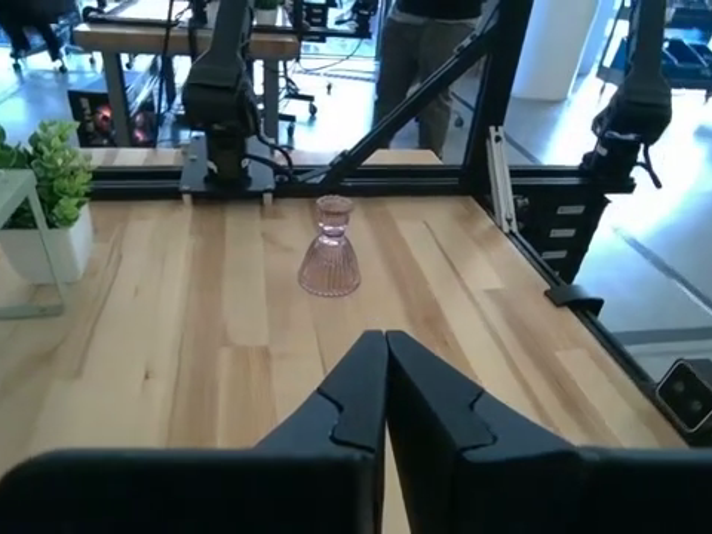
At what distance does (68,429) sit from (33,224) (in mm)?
200

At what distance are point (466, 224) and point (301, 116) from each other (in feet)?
9.70

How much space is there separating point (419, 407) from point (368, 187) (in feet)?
2.14

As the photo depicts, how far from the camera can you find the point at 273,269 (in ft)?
1.79

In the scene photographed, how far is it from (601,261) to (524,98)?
80.85 inches

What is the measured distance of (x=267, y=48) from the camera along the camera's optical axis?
5.641ft

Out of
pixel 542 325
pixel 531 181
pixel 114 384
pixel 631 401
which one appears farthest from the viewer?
pixel 531 181

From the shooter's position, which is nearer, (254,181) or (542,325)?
(542,325)

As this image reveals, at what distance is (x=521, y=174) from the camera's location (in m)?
0.78

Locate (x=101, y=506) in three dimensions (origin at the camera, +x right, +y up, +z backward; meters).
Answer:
(-0.019, -0.018, -0.035)

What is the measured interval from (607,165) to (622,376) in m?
0.45

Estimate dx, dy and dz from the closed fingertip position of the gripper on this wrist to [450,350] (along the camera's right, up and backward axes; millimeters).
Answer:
(82, -59, -348)

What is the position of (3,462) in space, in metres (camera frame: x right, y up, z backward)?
(-0.246, -0.136, -0.324)

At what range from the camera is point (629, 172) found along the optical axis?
0.78 metres

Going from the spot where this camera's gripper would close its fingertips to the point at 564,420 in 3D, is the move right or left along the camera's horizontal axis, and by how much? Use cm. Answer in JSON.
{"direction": "right", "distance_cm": 16.5}

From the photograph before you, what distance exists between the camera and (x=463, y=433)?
0.06 meters

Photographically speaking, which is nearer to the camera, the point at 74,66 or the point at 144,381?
the point at 144,381

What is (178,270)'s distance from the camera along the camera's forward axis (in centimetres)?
52.7

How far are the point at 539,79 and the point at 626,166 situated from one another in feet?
11.06

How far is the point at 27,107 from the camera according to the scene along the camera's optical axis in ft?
10.64

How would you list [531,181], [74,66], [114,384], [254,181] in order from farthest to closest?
[74,66] > [531,181] > [254,181] > [114,384]

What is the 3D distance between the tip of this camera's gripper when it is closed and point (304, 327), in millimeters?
363

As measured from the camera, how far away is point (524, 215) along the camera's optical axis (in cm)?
77.8

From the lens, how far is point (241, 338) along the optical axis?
17.60 inches

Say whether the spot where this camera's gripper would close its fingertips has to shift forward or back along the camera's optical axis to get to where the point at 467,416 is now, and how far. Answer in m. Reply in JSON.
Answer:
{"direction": "back", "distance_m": 0.043}

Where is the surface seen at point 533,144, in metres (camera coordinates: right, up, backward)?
(1.132, 0.782, -3.101)

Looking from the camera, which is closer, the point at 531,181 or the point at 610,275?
the point at 531,181
